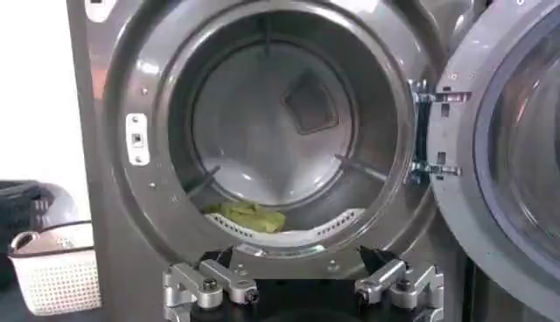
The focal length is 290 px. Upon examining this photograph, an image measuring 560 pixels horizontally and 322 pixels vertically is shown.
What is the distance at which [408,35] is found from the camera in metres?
0.20

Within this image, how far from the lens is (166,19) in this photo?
19.9cm

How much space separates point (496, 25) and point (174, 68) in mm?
207

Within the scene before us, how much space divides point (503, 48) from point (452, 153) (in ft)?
0.23

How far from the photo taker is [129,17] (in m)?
0.19

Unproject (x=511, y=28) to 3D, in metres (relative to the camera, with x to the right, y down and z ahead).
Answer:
(0.140, -0.080, 0.172)

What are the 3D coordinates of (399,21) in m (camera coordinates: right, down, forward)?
(0.085, -0.098, 0.202)

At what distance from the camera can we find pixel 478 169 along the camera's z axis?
192mm

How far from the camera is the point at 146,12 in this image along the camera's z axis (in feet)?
0.63

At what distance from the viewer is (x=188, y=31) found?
0.655 ft

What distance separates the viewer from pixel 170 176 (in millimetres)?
214

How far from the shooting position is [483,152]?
0.628 ft

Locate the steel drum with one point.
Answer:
(262, 122)
